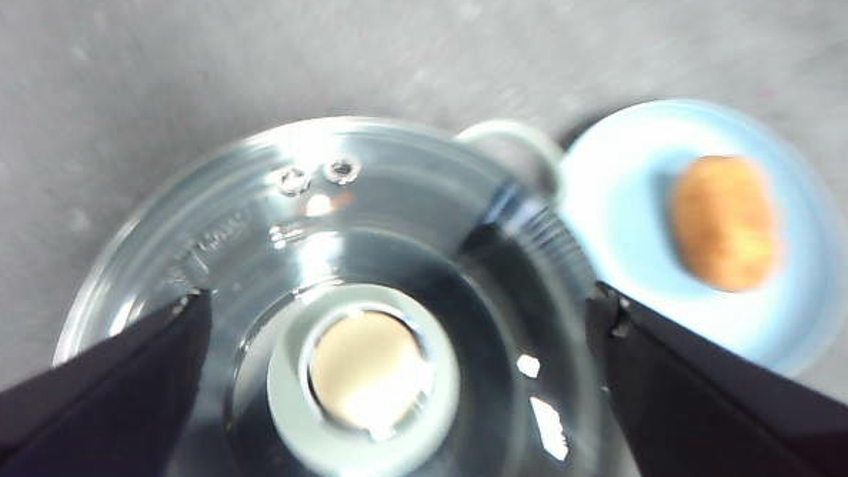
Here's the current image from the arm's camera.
Is the lid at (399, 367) to the right of the potato or to the left of it, in the image?
=> left
Which sideways direction, as seen in the image, moves the gripper toward the plate at (621, 170)?
=> right
Which vertical direction in image space decreases the gripper's distance from the lid?
=> down
Moving the potato so it sits at the lid: farther from the camera, or closer to the camera?
=> closer
Judging by depth from the camera, is the lid farther or closer than the plate at (621, 170)?
=> closer
From what you can see on screen, is the lid up or down from the plate at (621, 170)?
=> down
